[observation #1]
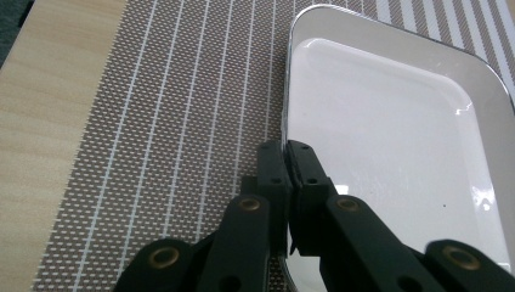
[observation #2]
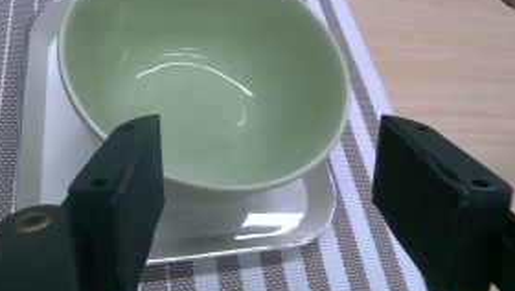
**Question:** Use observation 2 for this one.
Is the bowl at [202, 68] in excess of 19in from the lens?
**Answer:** no

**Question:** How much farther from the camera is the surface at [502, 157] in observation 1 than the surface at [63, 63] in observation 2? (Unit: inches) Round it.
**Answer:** 1in

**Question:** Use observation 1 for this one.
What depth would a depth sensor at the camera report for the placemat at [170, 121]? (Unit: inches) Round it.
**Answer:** 5in

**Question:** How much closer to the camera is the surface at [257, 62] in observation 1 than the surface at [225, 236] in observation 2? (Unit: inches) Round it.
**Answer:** 2in

